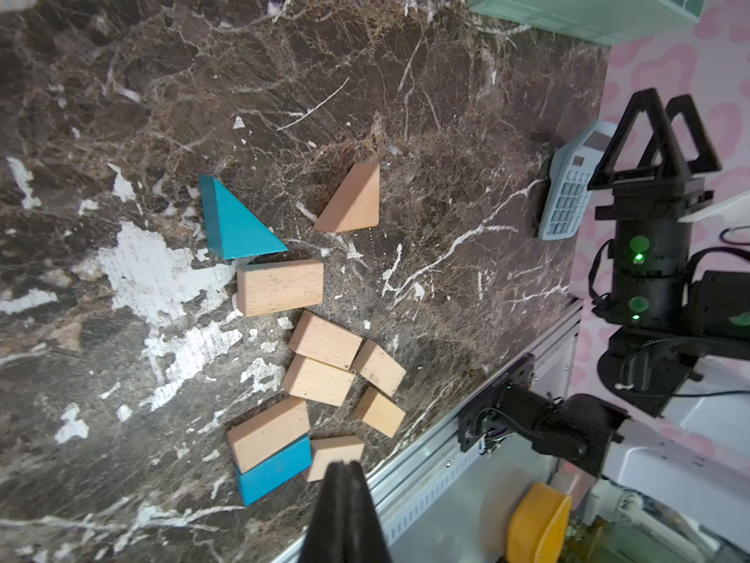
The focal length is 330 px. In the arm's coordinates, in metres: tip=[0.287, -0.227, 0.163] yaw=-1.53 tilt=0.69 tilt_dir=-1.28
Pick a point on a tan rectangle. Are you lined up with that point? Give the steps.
Tan rectangle: pixel (260, 437)
Going straight down, the gripper lands at: (195, 319)
Gap right in the image ≈ 0.029 m
Gap up in the image ≈ -0.091 m
Image right, in the arm's axes = (cos(yaw), sin(yaw)) = (cos(-1.53), sin(-1.53)) = (0.041, -0.999)
Image up, in the arm's axes = (-sin(yaw), cos(yaw)) = (0.999, 0.041)
Move = gap right × image right + gap up × image up = 0.029 × (0.041, -0.999) + (-0.091) × (0.999, 0.041) = (-0.090, -0.033) m
New position = tip + move = (0.287, -0.227) + (-0.090, -0.033) = (0.197, -0.260) m
Distance to move = √((-0.090)² + (-0.033)²) = 0.096 m
Lined up (within 0.02 m)? 0.096 ≥ 0.02, so no
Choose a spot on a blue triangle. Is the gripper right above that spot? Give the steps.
Blue triangle: pixel (237, 233)
Going straight down, the gripper lands at: (195, 319)
Gap right in the image ≈ 0.020 m
Gap up in the image ≈ 0.051 m
Image right, in the arm's axes = (cos(yaw), sin(yaw)) = (cos(-1.53), sin(-1.53)) = (0.041, -0.999)
Image up, in the arm's axes = (-sin(yaw), cos(yaw)) = (0.999, 0.041)
Move = gap right × image right + gap up × image up = 0.020 × (0.041, -0.999) + 0.051 × (0.999, 0.041) = (0.052, -0.018) m
New position = tip + move = (0.287, -0.227) + (0.052, -0.018) = (0.339, -0.245) m
Distance to move = √(0.052² + (-0.018)²) = 0.055 m
Lined up (within 0.02 m)? 0.055 ≥ 0.02, so no
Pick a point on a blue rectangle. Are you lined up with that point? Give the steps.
Blue rectangle: pixel (289, 462)
Going straight down, the gripper lands at: (195, 319)
Gap right in the image ≈ 0.051 m
Gap up in the image ≈ -0.125 m
Image right, in the arm's axes = (cos(yaw), sin(yaw)) = (cos(-1.53), sin(-1.53)) = (0.041, -0.999)
Image up, in the arm's axes = (-sin(yaw), cos(yaw)) = (0.999, 0.041)
Move = gap right × image right + gap up × image up = 0.051 × (0.041, -0.999) + (-0.125) × (0.999, 0.041) = (-0.123, -0.056) m
New position = tip + move = (0.287, -0.227) + (-0.123, -0.056) = (0.164, -0.283) m
Distance to move = √((-0.123)² + (-0.056)²) = 0.135 m
Lined up (within 0.02 m)? 0.135 ≥ 0.02, so no
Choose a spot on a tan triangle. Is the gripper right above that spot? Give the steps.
Tan triangle: pixel (351, 211)
Going straight down, the gripper lands at: (195, 319)
Gap right in the image ≈ 0.099 m
Gap up in the image ≈ 0.058 m
Image right, in the arm's axes = (cos(yaw), sin(yaw)) = (cos(-1.53), sin(-1.53)) = (0.041, -0.999)
Image up, in the arm's axes = (-sin(yaw), cos(yaw)) = (0.999, 0.041)
Move = gap right × image right + gap up × image up = 0.099 × (0.041, -0.999) + 0.058 × (0.999, 0.041) = (0.062, -0.097) m
New position = tip + move = (0.287, -0.227) + (0.062, -0.097) = (0.349, -0.324) m
Distance to move = √(0.062² + (-0.097)²) = 0.115 m
Lined up (within 0.02 m)? 0.115 ≥ 0.02, so no
